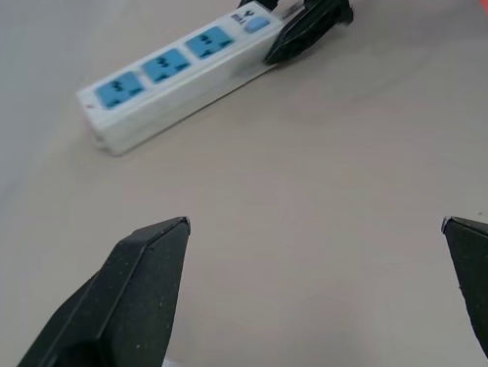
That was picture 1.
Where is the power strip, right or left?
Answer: left
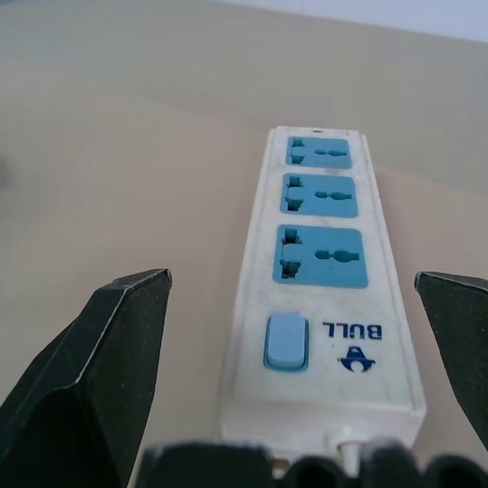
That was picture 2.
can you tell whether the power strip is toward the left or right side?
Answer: right
